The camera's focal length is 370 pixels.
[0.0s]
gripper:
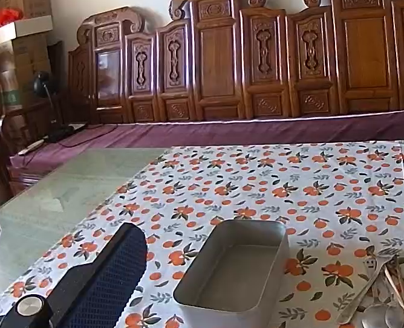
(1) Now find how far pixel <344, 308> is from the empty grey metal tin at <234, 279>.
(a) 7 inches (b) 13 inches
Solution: a
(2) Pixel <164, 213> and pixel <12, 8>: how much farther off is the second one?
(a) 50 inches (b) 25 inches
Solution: a
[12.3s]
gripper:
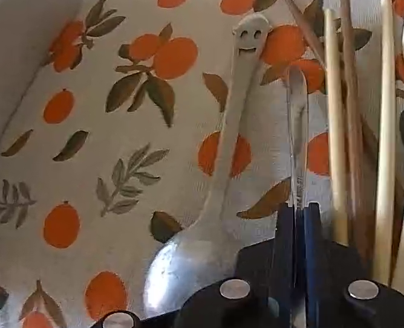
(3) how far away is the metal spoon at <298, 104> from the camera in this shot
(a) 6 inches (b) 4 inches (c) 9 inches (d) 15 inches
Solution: a
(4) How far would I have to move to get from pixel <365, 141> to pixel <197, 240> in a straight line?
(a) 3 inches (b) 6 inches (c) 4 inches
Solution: a
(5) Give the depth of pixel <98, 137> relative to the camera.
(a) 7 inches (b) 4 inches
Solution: a
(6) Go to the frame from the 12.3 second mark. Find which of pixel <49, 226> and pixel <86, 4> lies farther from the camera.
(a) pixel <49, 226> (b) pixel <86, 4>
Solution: b
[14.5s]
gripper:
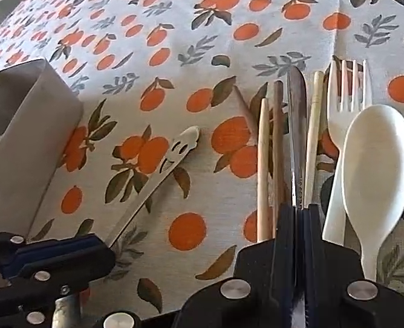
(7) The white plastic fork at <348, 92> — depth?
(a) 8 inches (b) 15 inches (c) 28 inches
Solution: a
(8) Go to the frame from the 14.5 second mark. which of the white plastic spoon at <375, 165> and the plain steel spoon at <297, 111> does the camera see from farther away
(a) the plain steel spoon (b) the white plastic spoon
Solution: a
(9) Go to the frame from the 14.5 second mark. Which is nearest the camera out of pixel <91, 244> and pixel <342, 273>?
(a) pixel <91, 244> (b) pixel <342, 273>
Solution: b
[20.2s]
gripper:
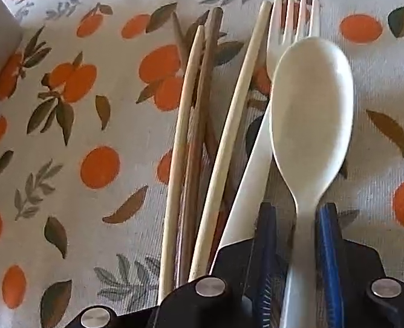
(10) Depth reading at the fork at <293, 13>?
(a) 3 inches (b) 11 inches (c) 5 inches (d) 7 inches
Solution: d
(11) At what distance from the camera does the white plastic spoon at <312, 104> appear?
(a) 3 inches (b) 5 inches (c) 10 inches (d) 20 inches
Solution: b
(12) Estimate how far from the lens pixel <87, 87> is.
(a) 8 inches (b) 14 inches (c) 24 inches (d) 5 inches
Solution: a
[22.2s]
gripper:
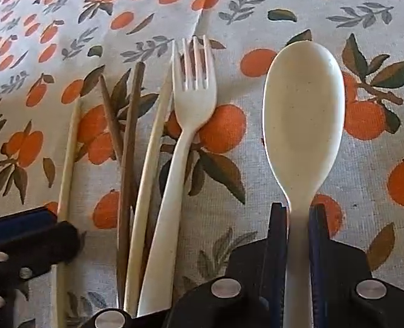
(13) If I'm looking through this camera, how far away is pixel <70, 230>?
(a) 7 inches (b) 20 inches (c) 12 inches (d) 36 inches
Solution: a
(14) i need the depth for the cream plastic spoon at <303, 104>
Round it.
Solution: 5 inches.
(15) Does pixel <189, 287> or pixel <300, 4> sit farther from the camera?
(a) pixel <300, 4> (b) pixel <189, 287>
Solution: a
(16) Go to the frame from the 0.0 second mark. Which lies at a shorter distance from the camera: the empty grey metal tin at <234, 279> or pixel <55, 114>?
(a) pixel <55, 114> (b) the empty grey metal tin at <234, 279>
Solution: b
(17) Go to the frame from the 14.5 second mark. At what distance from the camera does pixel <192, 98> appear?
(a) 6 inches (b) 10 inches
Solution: b
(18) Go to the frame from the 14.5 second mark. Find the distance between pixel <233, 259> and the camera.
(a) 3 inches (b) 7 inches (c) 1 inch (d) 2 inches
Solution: b
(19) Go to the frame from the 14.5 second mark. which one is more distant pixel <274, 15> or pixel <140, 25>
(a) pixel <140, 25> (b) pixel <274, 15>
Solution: a
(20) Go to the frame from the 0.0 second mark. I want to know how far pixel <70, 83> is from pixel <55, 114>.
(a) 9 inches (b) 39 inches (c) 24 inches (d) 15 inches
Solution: a
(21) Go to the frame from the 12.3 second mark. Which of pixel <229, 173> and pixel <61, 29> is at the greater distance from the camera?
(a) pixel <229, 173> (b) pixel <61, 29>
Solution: b
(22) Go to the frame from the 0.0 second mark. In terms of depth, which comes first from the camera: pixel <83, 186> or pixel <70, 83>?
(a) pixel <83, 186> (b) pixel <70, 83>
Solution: a
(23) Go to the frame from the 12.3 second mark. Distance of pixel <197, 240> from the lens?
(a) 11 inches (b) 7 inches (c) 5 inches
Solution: c
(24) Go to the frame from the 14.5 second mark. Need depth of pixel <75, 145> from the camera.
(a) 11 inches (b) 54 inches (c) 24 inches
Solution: a
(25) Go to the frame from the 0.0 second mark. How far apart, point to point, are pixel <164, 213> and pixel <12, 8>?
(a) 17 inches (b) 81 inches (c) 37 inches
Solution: b
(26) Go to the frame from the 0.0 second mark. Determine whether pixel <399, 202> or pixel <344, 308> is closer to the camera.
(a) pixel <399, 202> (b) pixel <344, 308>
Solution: b
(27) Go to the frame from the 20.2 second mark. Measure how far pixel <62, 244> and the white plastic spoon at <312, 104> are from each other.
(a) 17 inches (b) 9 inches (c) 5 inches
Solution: c
